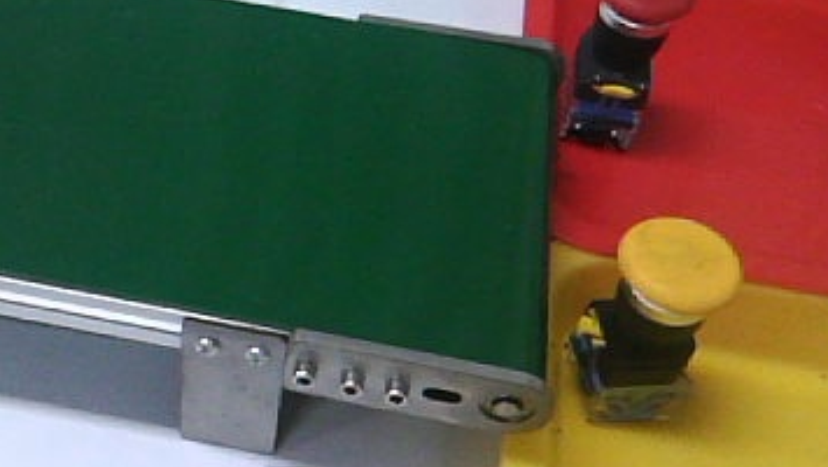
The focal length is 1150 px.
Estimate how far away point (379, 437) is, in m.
0.405
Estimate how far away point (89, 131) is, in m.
0.396
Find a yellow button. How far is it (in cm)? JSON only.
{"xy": [682, 269], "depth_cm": 36.0}
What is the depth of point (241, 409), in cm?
37.8
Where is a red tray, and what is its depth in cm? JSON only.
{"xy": [826, 122], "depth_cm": 51.6}
